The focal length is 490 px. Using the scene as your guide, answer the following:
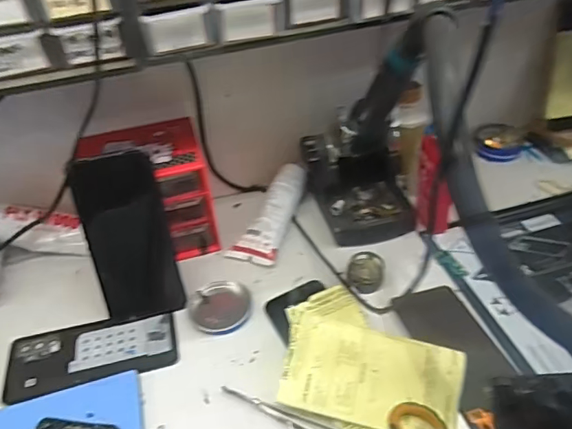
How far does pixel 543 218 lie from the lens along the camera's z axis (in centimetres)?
56.8

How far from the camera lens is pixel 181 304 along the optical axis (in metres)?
0.499

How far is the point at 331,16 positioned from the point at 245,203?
0.918 feet

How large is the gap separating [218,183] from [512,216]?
0.356 m

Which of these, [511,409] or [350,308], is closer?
[511,409]

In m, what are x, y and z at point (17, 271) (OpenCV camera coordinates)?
(-0.299, 0.064, 0.549)

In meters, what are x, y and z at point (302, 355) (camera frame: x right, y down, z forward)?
(0.014, 0.122, 0.421)

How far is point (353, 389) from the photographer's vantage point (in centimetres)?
40.6

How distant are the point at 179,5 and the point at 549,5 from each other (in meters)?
0.490

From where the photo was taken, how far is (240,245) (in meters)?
0.551

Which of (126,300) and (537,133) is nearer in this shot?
(126,300)

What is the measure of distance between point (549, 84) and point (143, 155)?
1.727ft

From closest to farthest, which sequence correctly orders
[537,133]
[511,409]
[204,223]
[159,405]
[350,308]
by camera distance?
[511,409] < [159,405] < [350,308] < [204,223] < [537,133]

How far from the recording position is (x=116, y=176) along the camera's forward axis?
46.8 cm

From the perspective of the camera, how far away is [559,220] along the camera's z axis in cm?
57.3

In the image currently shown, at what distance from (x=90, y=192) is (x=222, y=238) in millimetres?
185

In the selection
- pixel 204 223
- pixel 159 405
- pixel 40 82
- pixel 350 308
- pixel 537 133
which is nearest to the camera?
pixel 40 82

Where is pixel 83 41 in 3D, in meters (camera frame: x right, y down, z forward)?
(-0.151, -0.129, 0.376)

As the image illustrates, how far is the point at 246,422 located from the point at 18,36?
34.2cm

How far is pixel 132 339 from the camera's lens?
0.478m

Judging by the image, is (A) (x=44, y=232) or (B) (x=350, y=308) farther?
(A) (x=44, y=232)

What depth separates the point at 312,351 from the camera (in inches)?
16.60

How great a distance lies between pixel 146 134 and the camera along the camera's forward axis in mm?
542
